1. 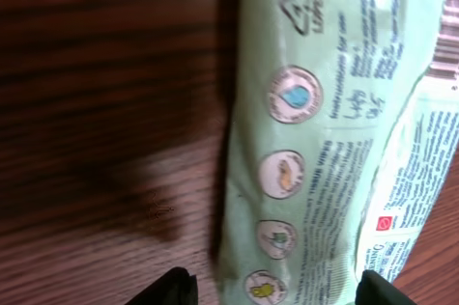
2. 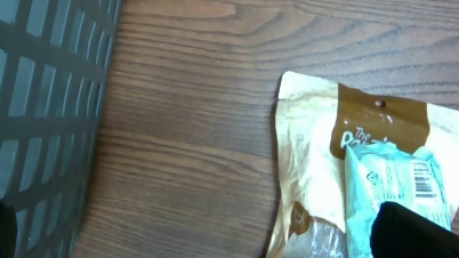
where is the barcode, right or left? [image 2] Right
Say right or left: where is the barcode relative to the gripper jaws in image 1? Right
